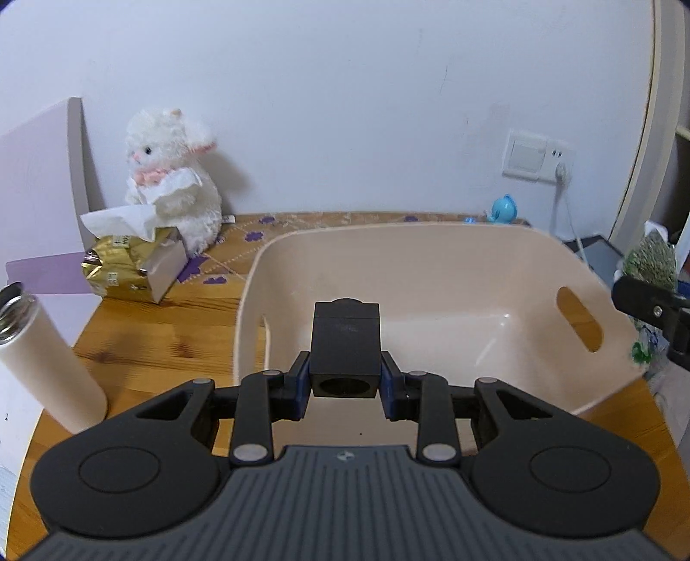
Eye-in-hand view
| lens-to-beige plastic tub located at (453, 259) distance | 0.31 m |
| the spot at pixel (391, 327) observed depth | 0.34 m |
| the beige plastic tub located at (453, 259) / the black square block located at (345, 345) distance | 0.22 m |
